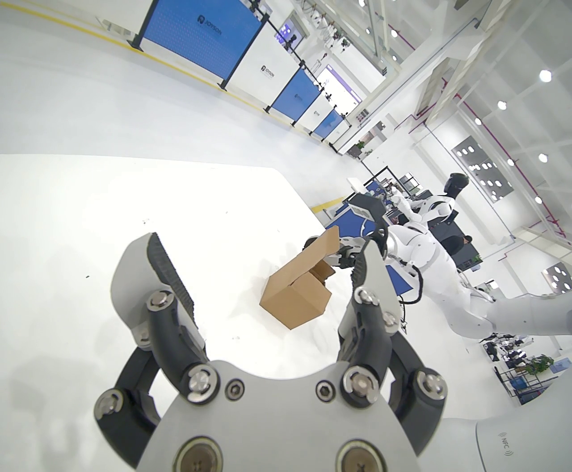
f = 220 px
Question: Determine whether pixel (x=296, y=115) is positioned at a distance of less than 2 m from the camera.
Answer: Nope

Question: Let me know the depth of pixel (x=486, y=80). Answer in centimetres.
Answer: 436.7 cm

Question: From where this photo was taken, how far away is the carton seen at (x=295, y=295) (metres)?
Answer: 0.348 m

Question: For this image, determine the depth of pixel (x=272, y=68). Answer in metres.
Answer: 3.496 m

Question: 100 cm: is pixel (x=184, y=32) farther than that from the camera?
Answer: Yep

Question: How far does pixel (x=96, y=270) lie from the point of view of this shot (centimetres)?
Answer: 23.8 cm

